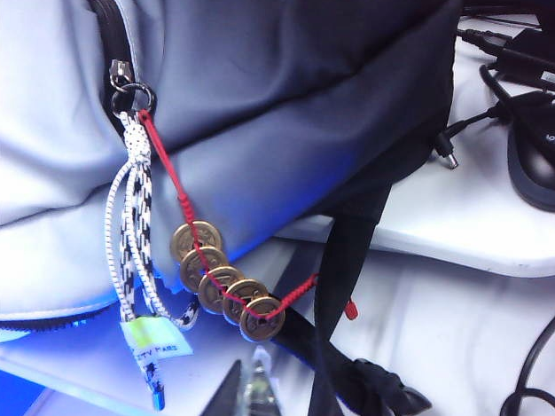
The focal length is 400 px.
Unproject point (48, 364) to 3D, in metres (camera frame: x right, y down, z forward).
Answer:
(-0.162, 0.111, 0.290)

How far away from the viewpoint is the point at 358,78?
20.7 cm

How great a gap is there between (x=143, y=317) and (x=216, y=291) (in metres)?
0.04

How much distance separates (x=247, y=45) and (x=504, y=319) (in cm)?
22.7

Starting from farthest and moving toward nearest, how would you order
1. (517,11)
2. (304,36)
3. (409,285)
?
(517,11), (409,285), (304,36)

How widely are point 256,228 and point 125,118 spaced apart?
8.8 cm

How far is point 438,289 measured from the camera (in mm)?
279

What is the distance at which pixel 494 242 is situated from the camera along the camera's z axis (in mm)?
236

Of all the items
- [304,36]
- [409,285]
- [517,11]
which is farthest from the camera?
[517,11]

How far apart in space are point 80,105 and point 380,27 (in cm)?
16.1

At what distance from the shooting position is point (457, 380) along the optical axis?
23.1cm

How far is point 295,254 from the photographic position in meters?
0.32

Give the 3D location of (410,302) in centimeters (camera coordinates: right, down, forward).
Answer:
(9.1, 6.5, 27.6)

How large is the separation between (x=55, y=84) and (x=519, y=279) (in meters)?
0.31

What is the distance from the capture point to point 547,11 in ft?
1.60

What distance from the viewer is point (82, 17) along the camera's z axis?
22.8 centimetres

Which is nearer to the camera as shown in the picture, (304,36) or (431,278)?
(304,36)

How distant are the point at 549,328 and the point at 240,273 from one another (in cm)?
15.9

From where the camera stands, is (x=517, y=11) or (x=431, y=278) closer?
(x=431, y=278)

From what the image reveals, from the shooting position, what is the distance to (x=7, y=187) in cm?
21.4

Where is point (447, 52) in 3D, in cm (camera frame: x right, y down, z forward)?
(9.0, -8.2, 21.2)

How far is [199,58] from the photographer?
21.8 centimetres

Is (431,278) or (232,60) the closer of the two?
(232,60)
